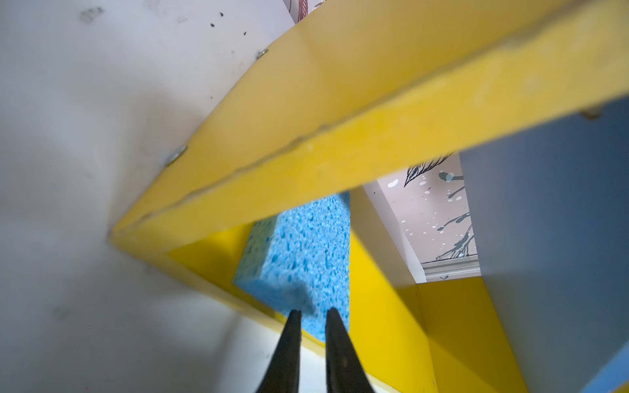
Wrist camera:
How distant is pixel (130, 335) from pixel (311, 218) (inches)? Close to 3.1 inches.
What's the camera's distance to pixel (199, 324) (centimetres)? Roughly 8.5 centimetres from the viewpoint.
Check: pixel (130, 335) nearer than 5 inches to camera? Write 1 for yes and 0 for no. 1
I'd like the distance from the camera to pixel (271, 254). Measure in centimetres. Roughly 8.7 centimetres.
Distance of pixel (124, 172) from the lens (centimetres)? I'd say 7.5 centimetres.
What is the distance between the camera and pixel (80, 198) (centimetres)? It's 6.5 centimetres away.
